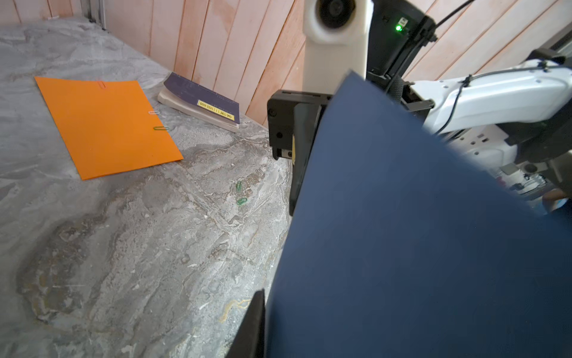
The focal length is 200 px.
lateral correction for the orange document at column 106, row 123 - left
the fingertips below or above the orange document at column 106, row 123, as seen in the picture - below
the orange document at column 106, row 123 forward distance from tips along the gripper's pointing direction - 29 cm
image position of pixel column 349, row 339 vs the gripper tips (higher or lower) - lower
